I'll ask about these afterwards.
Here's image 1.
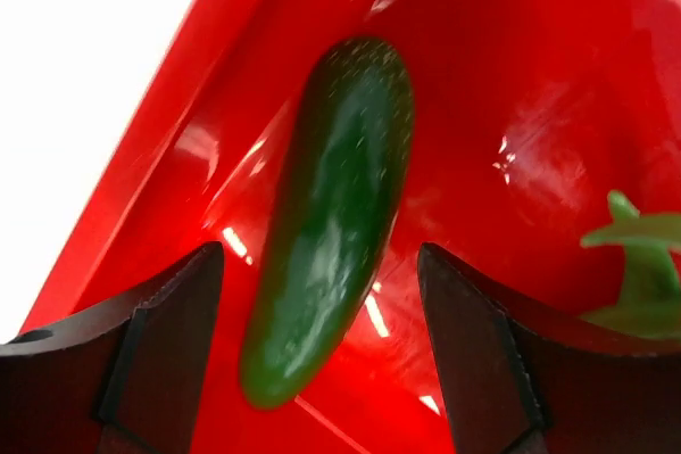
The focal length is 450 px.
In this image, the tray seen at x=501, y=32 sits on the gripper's right.
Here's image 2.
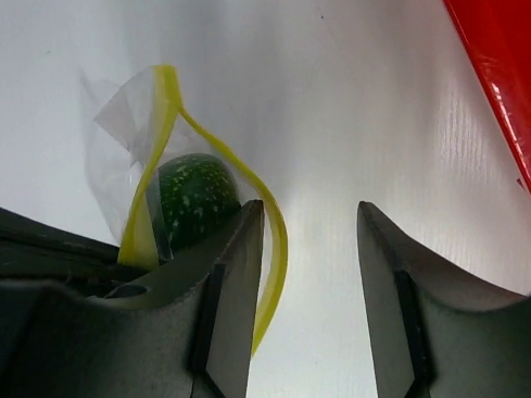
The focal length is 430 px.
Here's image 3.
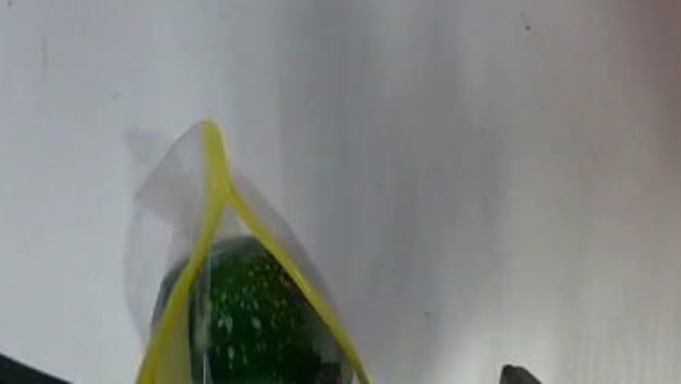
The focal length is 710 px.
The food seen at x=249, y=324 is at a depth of 136 mm.
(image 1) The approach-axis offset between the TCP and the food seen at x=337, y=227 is 6 mm.
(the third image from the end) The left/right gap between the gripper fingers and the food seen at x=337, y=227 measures 6 mm right.
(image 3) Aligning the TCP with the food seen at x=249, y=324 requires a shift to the left.
